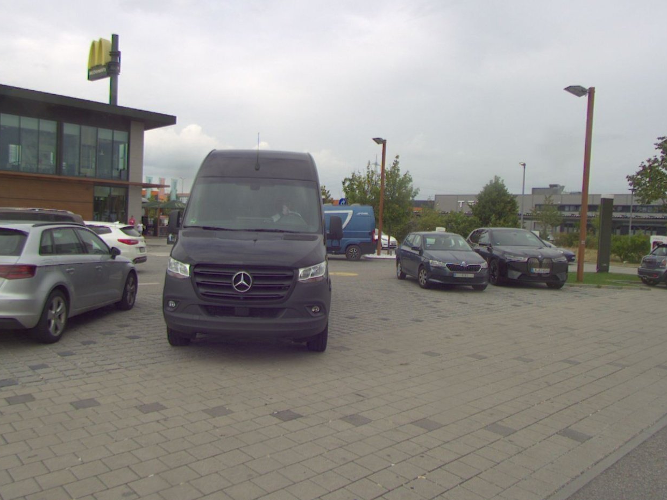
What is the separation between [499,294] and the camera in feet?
42.4

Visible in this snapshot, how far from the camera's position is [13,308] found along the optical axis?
5.60m

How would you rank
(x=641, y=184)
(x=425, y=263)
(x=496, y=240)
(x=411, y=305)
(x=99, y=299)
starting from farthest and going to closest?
(x=641, y=184), (x=496, y=240), (x=425, y=263), (x=411, y=305), (x=99, y=299)

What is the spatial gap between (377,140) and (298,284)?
23606 mm

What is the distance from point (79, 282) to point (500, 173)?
4090cm

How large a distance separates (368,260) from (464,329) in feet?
52.5

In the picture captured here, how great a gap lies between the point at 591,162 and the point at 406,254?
6.55m

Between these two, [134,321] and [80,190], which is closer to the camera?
[134,321]

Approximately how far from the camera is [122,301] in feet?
28.4

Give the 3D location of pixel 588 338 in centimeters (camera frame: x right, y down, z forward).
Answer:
(371, 125, 820)

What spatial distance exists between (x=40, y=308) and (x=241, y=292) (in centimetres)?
239

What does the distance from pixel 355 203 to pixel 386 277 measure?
9319mm

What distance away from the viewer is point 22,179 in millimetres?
34615

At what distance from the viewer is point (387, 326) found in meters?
8.40

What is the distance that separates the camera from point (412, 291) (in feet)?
42.2

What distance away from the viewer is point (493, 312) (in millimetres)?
10196

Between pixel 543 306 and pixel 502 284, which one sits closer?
pixel 543 306

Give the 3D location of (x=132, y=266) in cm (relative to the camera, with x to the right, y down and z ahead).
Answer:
(-344, 27, 888)

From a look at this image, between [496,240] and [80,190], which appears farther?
[80,190]

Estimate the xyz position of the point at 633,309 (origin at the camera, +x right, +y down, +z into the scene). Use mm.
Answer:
(6187, 1183, 11669)

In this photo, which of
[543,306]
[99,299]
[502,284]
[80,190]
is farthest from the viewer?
[80,190]

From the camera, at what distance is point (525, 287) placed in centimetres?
1491

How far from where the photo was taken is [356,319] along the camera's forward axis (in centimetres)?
888
